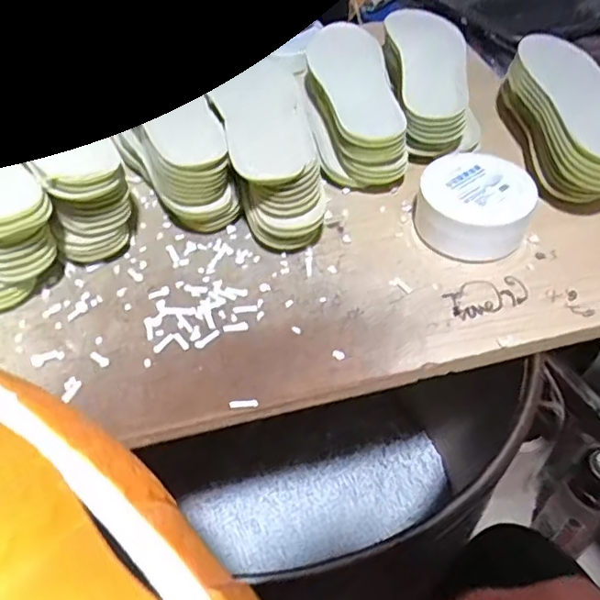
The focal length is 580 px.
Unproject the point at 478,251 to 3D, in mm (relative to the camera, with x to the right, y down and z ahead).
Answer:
(164, -44, 533)

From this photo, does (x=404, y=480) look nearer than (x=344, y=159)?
No

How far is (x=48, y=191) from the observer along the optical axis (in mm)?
462

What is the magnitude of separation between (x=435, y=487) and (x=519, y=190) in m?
0.510

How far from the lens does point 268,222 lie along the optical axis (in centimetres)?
52.9

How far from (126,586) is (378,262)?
0.371 meters

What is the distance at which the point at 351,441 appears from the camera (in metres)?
0.952

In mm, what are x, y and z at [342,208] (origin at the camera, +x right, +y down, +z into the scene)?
(43, -93, 590)

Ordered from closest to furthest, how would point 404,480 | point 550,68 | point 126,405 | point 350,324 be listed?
point 126,405
point 350,324
point 550,68
point 404,480

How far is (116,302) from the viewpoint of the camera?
508 mm

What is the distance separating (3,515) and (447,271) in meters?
0.413

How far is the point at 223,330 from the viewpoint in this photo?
48.4 cm

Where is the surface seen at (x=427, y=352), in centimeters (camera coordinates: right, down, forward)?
(10.4, 4.3, 47.4)

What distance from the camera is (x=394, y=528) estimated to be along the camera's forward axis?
2.776 feet

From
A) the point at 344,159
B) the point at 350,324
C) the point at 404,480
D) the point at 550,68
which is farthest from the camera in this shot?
the point at 404,480

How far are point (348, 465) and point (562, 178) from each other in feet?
1.841

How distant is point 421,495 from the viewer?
2.833ft

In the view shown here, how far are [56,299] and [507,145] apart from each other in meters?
0.544

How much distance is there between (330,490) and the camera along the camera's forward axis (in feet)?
2.972

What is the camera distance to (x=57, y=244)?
1.699 feet

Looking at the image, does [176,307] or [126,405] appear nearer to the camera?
[126,405]

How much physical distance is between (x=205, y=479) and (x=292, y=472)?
13.7 cm

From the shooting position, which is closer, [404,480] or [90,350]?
[90,350]
